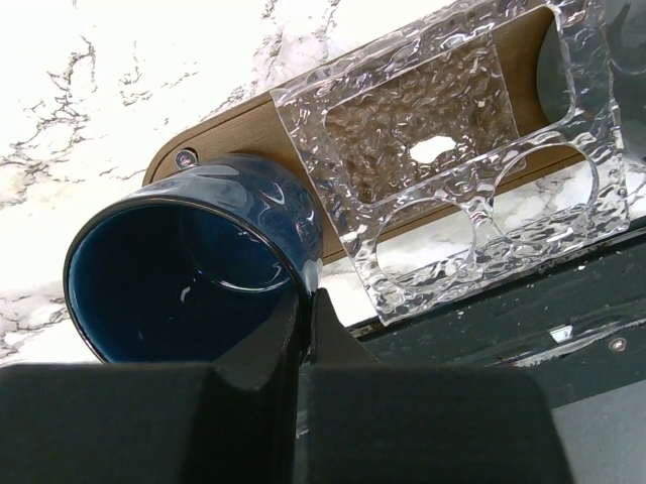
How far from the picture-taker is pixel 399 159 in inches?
8.37

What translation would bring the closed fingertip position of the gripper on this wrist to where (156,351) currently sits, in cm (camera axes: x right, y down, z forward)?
(-6.4, 2.5, 1.5)

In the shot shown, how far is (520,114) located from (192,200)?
173mm

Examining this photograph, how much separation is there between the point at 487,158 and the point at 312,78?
64mm

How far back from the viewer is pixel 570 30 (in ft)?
0.385

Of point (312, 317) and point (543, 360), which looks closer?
point (312, 317)

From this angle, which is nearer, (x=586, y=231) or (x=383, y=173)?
(x=586, y=231)

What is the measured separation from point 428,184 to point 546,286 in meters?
0.195

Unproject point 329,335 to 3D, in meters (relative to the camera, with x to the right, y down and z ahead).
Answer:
(0.001, 0.022, 0.098)

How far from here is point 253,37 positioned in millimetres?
212

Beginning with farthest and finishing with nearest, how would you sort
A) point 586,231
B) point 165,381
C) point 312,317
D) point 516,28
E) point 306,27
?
point 306,27, point 516,28, point 586,231, point 312,317, point 165,381

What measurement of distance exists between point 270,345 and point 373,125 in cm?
14.7

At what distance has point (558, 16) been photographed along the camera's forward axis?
0.382ft

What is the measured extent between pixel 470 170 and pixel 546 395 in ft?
0.871

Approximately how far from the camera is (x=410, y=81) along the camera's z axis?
0.195 m

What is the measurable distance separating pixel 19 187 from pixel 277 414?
25.6 centimetres

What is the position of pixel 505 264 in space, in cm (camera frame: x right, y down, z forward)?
(6.9, 0.7, 15.2)

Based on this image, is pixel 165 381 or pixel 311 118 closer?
pixel 165 381

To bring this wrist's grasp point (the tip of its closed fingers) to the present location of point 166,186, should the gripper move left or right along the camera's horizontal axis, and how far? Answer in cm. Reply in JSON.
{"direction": "left", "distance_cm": 4.7}

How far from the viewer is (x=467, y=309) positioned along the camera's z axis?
0.287 meters

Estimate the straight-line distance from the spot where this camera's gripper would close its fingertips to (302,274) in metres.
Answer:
0.019

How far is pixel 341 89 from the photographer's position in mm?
122

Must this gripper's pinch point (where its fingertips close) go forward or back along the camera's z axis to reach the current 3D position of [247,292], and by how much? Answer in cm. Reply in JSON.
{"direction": "forward", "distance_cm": 6.1}

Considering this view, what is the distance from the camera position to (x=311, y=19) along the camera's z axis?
20.9 cm

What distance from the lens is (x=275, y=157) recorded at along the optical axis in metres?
0.211

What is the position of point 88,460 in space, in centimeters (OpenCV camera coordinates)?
(-1.8, 1.6, 2.9)

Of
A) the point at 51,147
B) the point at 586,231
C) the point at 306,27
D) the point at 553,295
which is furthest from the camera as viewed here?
the point at 553,295
